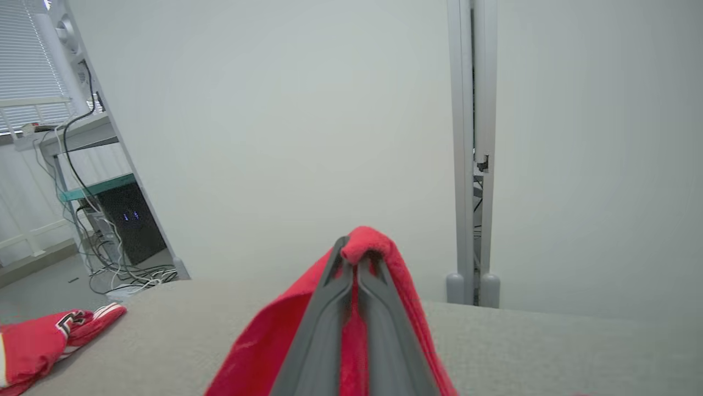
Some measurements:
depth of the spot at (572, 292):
53.9cm.
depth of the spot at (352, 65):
51.5cm.
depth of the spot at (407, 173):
56.0cm.
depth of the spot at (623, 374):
22.1cm.
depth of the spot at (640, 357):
23.4cm.
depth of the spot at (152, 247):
157.9cm.
